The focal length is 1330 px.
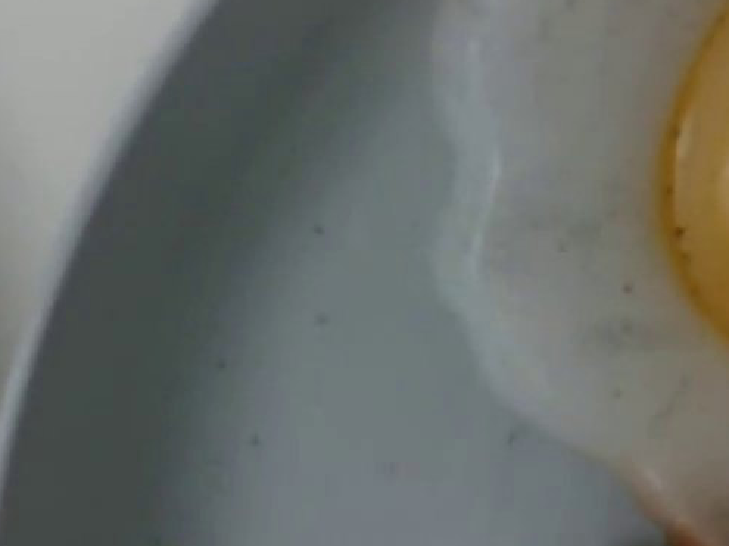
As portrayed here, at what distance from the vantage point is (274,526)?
0.121 m

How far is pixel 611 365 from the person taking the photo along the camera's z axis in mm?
111

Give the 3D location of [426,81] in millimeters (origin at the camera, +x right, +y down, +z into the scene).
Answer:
(5, -16, 116)

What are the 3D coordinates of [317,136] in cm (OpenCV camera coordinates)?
(-0.4, -1.2, 11.9)

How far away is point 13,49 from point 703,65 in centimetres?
6.2

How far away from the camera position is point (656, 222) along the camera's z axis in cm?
11.1

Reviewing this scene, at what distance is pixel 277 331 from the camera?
12.1cm

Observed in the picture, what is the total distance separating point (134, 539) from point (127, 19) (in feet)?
0.155

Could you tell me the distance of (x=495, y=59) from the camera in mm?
108

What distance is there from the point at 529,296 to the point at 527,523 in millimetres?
22

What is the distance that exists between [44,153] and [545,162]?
4.7cm

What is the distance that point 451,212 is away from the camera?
0.114 m

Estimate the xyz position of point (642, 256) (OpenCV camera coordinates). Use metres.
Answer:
(0.023, -0.001, 0.111)

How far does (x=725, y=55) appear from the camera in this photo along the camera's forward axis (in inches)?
4.24

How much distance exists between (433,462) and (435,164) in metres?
0.027

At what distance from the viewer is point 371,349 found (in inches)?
4.72

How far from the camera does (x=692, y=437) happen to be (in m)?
0.110
